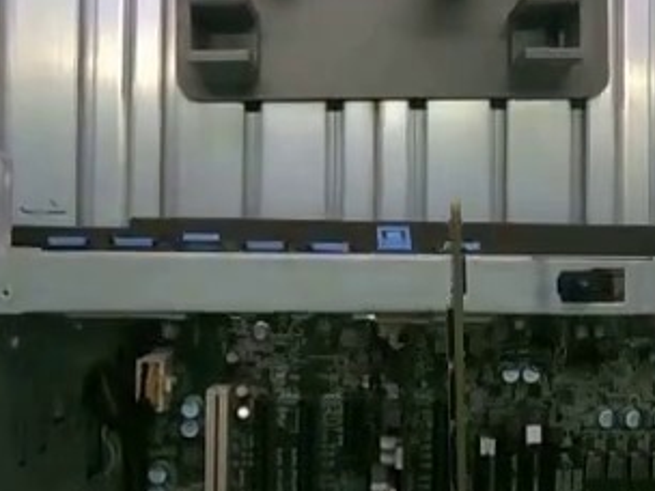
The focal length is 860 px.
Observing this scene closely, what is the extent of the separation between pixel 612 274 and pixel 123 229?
9.71 inches

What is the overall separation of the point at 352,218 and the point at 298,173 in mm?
34

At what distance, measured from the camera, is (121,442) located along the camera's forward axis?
37.7 cm

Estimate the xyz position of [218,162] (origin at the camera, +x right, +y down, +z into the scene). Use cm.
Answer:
(-5.1, -4.0, 41.8)

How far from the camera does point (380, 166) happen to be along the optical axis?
0.413 meters

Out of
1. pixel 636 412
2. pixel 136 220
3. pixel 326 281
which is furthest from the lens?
pixel 136 220

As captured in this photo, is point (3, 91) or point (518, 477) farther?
point (3, 91)

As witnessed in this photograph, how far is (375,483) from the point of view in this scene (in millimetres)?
385

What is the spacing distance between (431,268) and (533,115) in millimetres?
195

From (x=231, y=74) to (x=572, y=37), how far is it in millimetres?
156

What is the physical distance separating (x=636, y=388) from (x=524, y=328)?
2.38 inches

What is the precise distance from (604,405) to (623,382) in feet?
0.048

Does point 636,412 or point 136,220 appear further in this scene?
point 136,220

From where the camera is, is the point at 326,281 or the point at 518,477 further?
the point at 518,477

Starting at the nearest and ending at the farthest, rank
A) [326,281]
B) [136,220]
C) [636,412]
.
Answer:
[326,281]
[636,412]
[136,220]

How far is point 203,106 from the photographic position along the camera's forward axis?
41.8cm

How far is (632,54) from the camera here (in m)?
0.408

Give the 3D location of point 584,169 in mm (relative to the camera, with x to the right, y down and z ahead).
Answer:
(126, -38, 408)

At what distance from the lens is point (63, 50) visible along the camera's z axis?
0.422 meters

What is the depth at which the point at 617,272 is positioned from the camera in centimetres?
24.1

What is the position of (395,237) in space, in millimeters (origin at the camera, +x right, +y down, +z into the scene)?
(23, -3, 283)

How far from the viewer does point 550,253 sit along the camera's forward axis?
0.387 meters

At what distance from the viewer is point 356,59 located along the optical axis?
410 mm
